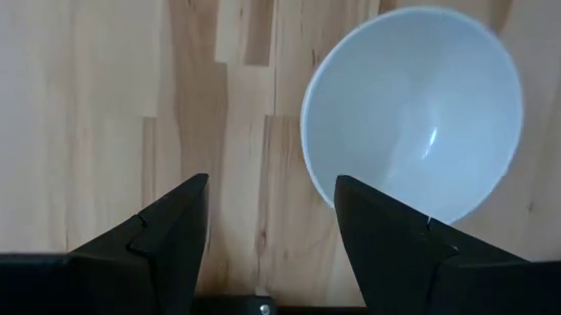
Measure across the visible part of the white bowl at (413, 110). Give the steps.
Actual span: about 14.1 cm
Opposite edges: (305, 95), (521, 126)
Span in the image = sqrt((521 - 305)^2 + (126 - 95)^2) = 218 px
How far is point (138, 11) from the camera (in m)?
0.255
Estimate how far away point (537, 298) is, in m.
0.042
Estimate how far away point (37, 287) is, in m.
0.035
